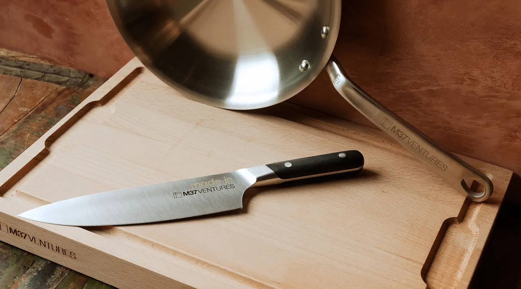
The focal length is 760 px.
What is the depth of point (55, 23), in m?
0.930
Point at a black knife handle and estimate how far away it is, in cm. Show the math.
Location: (318, 166)
Edge pixels: (271, 170), (363, 159)
Size in pixels = √((363 − 271)² + (170 − 159)²) = 93 px
True size ≈ 9.0 cm
Distance = focal length × true size ÷ size in pixels = 760 × 9.0 ÷ 93 = 73.5 cm
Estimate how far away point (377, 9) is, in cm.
74.5
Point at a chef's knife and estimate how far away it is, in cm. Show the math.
Location: (187, 194)
Edge pixels: (18, 216), (362, 161)
Size in pixels = √((362 − 18)² + (216 − 161)²) = 348 px
True size ≈ 32.9 cm
Distance = focal length × true size ÷ size in pixels = 760 × 32.9 ÷ 348 = 71.9 cm
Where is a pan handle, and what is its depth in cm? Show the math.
Location: (411, 137)
Edge pixels: (325, 68), (487, 198)
Size in pixels = √((487 − 325)² + (198 − 68)²) = 208 px
True size ≈ 19.8 cm
Distance = focal length × true size ÷ size in pixels = 760 × 19.8 ÷ 208 = 72.3 cm
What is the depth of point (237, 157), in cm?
78.5
